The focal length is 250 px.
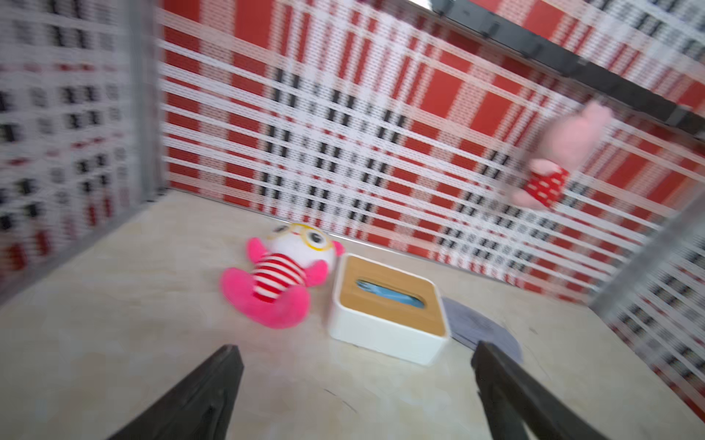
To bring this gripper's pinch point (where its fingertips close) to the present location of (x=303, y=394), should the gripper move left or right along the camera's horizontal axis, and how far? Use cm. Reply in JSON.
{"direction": "left", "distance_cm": 6.3}

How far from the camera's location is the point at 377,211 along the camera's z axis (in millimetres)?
629

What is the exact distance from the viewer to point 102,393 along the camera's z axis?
0.789 ft

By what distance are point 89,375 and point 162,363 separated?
0.059m

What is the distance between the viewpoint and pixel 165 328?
306mm

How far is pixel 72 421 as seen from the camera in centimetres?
22.0

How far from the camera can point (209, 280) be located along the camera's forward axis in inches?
14.95

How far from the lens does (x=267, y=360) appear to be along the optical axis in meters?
0.312

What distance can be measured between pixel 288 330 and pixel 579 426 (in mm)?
346

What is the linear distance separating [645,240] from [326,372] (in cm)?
86.9

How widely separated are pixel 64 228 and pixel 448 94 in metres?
0.706

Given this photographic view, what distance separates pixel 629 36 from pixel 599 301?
2.114ft

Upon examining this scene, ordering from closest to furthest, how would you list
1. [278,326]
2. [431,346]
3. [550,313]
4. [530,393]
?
[530,393]
[278,326]
[431,346]
[550,313]

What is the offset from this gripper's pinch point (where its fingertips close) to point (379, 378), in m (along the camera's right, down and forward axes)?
(0.032, 0.156, 0.244)

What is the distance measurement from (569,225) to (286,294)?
28.44 inches

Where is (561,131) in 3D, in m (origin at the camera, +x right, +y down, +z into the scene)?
(0.364, -0.143, 0.439)

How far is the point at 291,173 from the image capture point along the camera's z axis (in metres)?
0.575

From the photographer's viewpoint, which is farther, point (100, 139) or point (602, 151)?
point (602, 151)

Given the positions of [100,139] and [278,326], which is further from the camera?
[100,139]

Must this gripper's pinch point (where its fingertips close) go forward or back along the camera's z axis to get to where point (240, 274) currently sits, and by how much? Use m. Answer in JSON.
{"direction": "forward", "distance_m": 0.218}

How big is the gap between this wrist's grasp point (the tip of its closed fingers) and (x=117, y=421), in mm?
286

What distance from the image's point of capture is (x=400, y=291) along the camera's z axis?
0.408 metres

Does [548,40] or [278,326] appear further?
[548,40]

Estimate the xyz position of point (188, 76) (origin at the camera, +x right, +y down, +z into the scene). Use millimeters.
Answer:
(-320, -252, 470)

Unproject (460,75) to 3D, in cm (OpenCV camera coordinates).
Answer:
(19.7, -25.2, 47.1)

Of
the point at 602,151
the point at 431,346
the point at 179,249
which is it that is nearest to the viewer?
the point at 431,346

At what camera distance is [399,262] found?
23.31 inches
